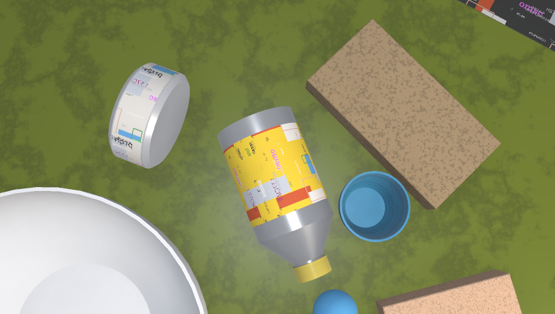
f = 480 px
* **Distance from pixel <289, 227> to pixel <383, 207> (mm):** 110 millimetres
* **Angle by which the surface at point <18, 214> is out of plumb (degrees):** 30 degrees
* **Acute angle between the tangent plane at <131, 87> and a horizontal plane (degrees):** 14 degrees
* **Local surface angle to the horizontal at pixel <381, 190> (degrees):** 68 degrees
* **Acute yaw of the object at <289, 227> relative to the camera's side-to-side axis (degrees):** 68 degrees
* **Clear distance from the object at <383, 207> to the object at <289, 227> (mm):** 5 millimetres
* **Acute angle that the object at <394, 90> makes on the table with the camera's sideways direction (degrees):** 46 degrees
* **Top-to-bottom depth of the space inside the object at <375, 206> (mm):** 45 millimetres
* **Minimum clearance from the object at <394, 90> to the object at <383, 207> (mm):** 11 millimetres
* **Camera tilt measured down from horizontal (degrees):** 83 degrees
